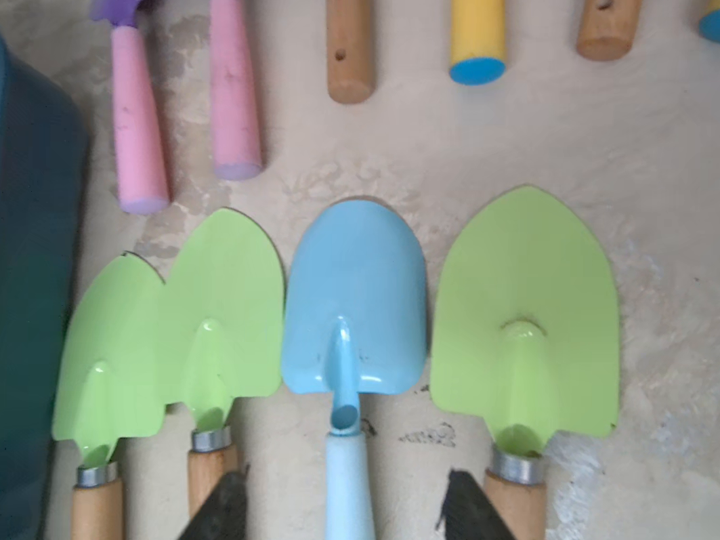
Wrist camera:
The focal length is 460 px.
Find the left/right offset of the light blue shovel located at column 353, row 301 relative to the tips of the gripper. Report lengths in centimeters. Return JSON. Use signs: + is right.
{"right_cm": 0.2}
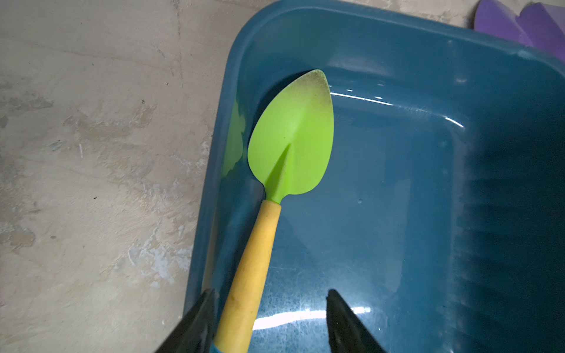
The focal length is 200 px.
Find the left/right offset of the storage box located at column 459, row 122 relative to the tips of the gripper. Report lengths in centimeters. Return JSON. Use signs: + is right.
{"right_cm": 17.8}
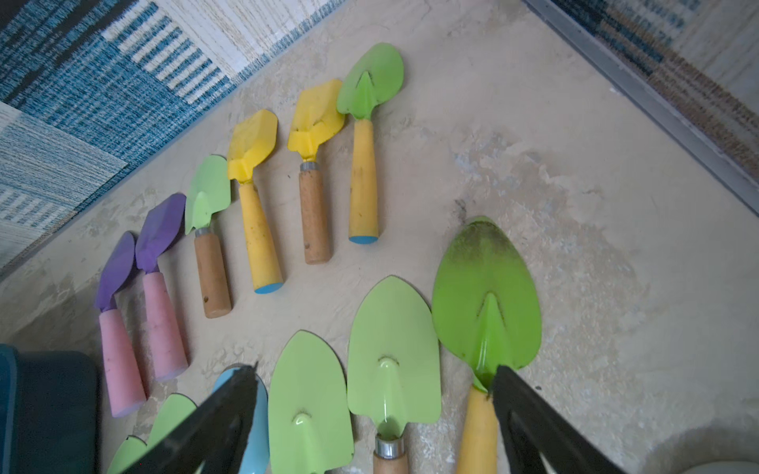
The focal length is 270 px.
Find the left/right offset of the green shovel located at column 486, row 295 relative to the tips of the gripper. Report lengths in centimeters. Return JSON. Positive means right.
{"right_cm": 7.2}
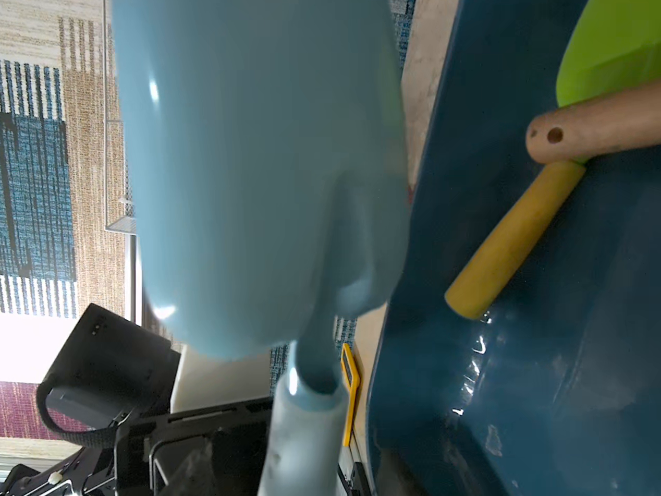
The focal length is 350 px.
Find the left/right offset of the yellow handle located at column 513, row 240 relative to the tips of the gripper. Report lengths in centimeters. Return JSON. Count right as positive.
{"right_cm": 12.8}
